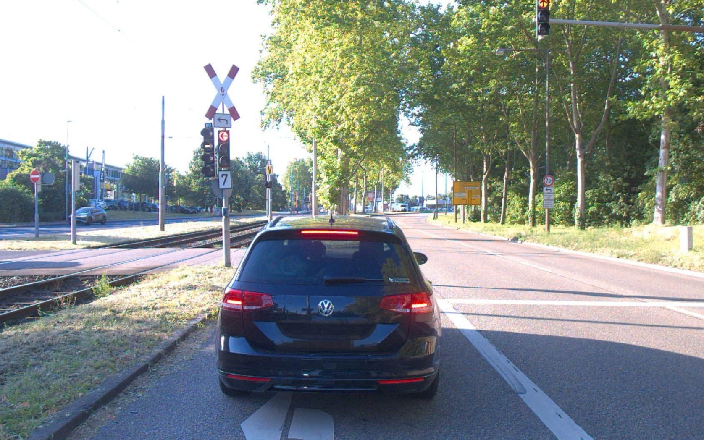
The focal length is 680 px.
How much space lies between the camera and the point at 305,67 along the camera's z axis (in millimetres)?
39652

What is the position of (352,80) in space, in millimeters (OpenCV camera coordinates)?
(37, -6703, 34139)

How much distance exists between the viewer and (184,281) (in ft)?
42.4

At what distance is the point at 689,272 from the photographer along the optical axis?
59.8 feet

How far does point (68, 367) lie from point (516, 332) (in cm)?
531

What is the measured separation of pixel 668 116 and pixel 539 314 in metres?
24.7

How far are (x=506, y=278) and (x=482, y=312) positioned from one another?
5.65m

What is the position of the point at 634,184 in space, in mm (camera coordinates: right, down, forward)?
(21406, -2549, 51168)

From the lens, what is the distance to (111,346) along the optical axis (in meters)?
6.85

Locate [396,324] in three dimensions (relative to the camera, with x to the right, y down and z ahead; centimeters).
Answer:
(31, 71, 480)

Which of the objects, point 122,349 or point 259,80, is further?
point 259,80

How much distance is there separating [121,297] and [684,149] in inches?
1346

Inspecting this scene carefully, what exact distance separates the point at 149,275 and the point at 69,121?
61.3 metres

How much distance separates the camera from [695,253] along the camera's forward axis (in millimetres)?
20508

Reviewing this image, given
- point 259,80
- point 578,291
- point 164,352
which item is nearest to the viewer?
point 164,352

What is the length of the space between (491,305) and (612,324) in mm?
2222

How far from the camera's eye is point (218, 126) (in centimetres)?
1534

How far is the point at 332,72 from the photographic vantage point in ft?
114

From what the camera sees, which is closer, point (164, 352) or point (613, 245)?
point (164, 352)

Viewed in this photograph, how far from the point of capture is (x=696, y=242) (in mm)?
23140

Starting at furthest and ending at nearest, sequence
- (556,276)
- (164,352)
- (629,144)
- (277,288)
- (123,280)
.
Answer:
1. (629,144)
2. (556,276)
3. (123,280)
4. (164,352)
5. (277,288)

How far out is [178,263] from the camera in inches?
723
